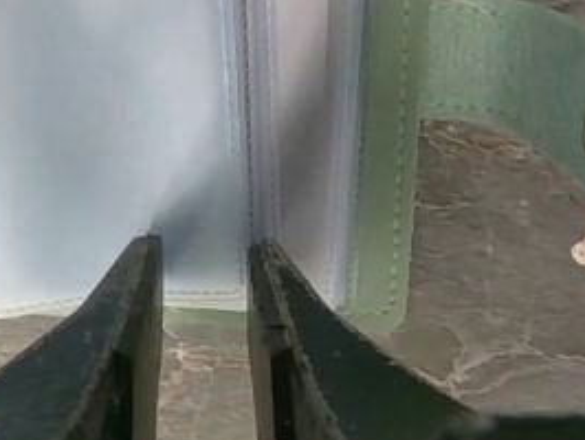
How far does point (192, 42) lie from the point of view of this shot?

138 mm

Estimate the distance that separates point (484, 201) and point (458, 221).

6 mm

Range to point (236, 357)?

171 mm

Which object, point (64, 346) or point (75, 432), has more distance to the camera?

point (64, 346)

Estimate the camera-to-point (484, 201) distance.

156 mm

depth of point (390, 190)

154 mm

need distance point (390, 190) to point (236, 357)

46 mm

